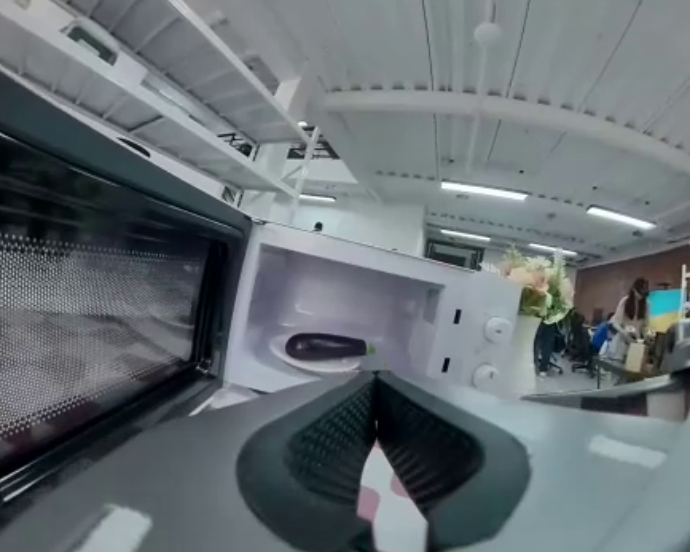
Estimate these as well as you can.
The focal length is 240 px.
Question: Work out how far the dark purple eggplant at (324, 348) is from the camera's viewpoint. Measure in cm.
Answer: 37.3

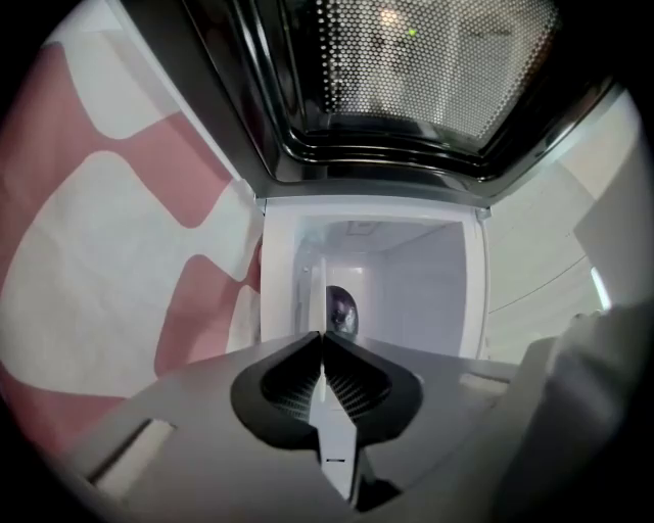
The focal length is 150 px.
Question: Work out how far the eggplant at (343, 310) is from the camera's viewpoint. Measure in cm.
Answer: 13.2

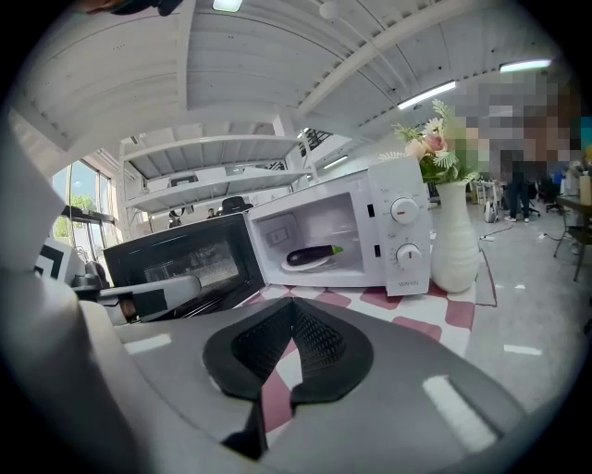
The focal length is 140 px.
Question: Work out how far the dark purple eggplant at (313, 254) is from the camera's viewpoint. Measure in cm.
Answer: 37.7

